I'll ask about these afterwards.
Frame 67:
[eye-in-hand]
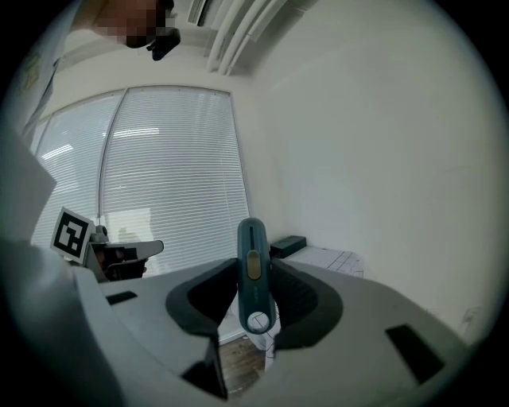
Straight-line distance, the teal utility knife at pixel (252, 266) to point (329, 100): 0.877 m.
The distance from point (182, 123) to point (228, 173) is 0.556 m.
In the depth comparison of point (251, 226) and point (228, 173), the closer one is point (251, 226).
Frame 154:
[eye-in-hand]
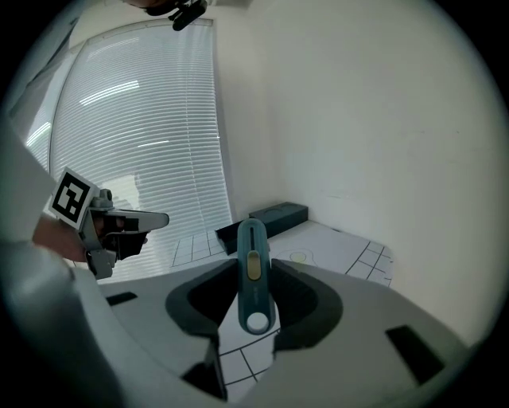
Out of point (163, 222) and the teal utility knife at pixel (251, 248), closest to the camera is the teal utility knife at pixel (251, 248).
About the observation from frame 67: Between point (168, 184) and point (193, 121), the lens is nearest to point (168, 184).
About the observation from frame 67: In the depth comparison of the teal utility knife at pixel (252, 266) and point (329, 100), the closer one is the teal utility knife at pixel (252, 266).
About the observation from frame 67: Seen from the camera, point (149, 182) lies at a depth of 0.633 m.
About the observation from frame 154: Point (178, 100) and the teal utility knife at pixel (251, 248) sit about 0.752 m from each other.
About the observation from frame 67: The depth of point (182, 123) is 0.767 m.
